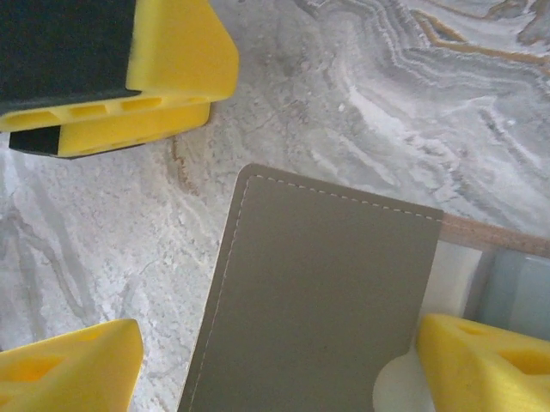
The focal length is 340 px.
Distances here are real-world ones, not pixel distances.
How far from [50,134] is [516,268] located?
16.6 centimetres

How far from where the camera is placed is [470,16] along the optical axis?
106 millimetres

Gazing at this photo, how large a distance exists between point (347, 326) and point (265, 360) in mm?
25

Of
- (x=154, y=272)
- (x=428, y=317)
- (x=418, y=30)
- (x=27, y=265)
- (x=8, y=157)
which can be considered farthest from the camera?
(x=8, y=157)

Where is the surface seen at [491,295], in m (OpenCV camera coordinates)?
(0.062, 0.026, 0.096)

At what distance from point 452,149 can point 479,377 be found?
6.7 cm

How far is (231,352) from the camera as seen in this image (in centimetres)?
9.4

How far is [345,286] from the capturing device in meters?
0.09

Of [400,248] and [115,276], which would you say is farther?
[115,276]

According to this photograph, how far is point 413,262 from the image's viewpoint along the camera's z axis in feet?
0.29

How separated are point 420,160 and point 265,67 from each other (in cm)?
7.5

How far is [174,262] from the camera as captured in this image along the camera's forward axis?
15.6 cm

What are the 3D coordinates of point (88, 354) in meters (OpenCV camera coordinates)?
(-0.040, 0.032, 0.071)

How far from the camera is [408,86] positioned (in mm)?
113

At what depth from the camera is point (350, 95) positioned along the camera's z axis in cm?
12.3

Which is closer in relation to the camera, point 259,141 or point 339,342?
point 339,342

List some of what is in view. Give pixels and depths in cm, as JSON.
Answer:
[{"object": "flat gray folding card holder", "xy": [318, 300], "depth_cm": 9.2}]

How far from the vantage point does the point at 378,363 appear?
9.1cm
